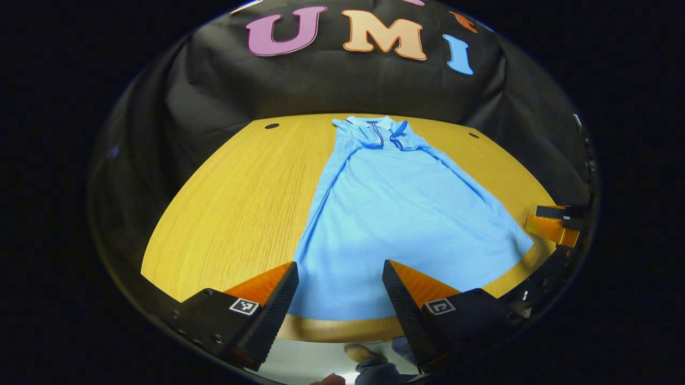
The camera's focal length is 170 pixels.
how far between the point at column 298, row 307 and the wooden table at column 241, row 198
Straight line: 213 mm.

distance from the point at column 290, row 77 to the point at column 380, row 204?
My estimate is 614 mm.

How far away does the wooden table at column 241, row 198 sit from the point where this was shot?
254 mm, roughly.

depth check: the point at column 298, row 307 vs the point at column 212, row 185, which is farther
The farther one is the point at column 212, row 185.

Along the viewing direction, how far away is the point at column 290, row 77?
Roughly 472 mm.

